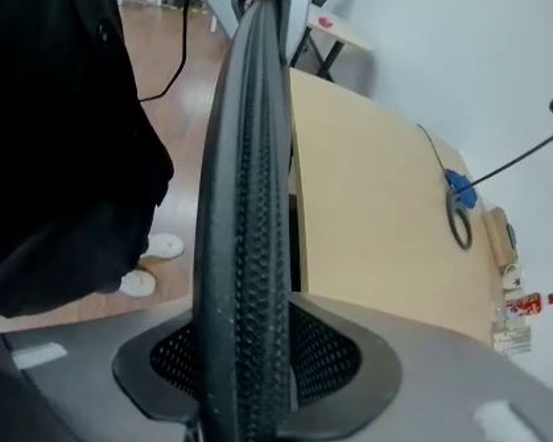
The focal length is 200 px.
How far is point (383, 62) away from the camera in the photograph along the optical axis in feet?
4.115

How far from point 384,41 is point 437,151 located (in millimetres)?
1358

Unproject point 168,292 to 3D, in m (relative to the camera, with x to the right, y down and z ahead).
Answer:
(-0.492, 0.342, 0.833)

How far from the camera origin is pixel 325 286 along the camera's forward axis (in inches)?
11.43

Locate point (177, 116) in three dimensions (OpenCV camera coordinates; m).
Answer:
(-0.686, -0.716, 1.163)

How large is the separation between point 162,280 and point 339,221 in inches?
33.73

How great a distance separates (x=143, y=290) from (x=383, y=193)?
968 millimetres

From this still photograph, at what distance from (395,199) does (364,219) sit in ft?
0.427

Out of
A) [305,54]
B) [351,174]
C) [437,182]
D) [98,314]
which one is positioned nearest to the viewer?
[351,174]

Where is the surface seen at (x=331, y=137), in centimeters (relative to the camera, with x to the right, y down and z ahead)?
(12.8, -18.5, 42.0)

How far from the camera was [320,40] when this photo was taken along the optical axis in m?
2.157

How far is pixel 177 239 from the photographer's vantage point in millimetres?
947

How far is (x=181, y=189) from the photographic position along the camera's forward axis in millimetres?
1036

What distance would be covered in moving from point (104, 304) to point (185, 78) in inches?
66.73

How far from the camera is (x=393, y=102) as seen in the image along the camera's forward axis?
48.50 inches

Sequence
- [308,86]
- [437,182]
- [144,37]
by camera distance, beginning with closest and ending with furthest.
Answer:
[308,86], [437,182], [144,37]

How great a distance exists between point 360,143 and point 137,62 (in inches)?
77.71

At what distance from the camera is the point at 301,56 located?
211.7cm

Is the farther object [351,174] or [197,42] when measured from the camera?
[197,42]

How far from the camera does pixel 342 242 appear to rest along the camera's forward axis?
0.329 meters

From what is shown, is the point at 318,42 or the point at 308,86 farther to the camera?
the point at 318,42

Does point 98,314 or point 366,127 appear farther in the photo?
point 98,314

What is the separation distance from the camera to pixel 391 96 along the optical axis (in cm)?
125.1
